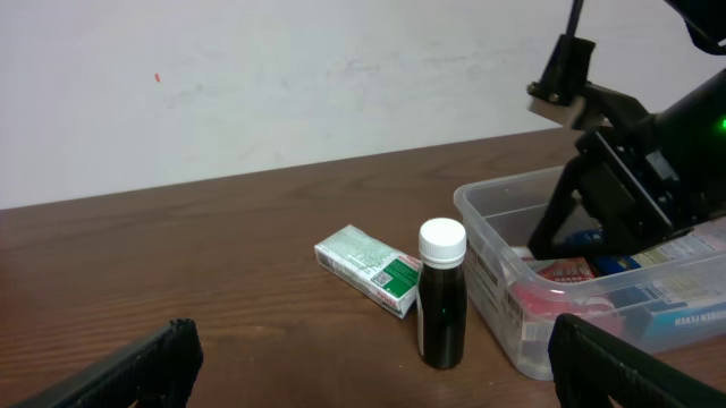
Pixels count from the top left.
jaw tips to the white cap @ (x=442, y=234) forward along the approach axis:
12.8 cm
the white cap @ (x=442, y=234) horizontal offset from tool tip:
4.8 cm right
left or right from the gripper to the container @ (x=656, y=304):
right
forward distance from fingertips along the gripper's pointing direction to the container @ (x=656, y=304):
11.1 cm
